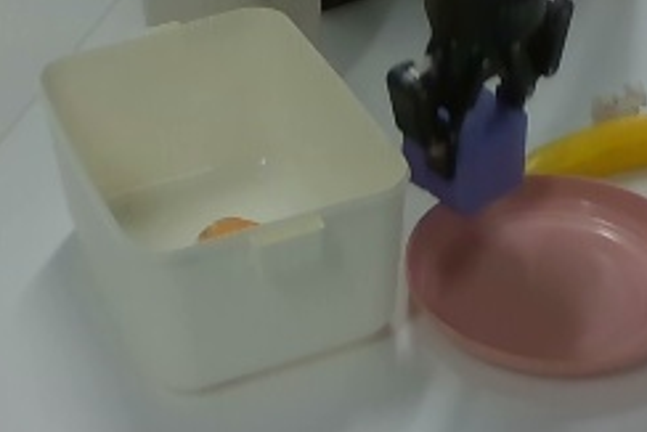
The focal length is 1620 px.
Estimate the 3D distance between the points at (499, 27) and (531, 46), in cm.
11.5
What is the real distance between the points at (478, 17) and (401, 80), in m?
0.064
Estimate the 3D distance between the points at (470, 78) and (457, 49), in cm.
2.7
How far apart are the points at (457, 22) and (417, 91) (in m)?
0.049
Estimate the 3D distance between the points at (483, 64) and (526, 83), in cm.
6.8
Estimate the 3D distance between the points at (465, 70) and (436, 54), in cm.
2.2
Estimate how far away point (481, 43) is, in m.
0.969
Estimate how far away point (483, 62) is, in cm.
99.5
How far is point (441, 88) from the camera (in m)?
1.030
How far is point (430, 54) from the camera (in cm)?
99.6
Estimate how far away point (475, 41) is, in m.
0.968
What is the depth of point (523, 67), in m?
1.030
